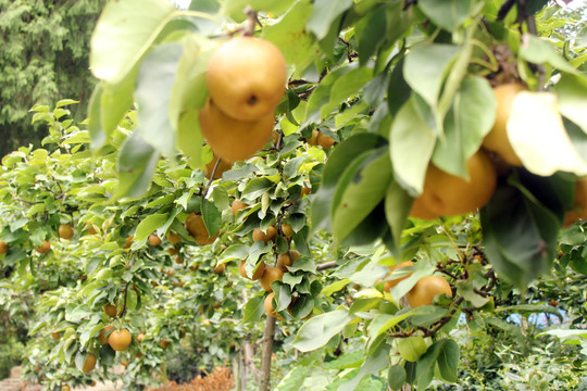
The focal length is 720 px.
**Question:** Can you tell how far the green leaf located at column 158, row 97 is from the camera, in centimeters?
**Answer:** 73.8

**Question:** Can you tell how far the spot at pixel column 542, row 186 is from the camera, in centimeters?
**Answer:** 77.2

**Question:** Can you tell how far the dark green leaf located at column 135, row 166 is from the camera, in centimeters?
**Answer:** 80.5

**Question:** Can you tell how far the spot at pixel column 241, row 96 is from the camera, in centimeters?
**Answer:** 75.7

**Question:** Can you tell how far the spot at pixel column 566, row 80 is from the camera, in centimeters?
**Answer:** 77.8

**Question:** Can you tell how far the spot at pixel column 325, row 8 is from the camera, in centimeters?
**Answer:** 82.1

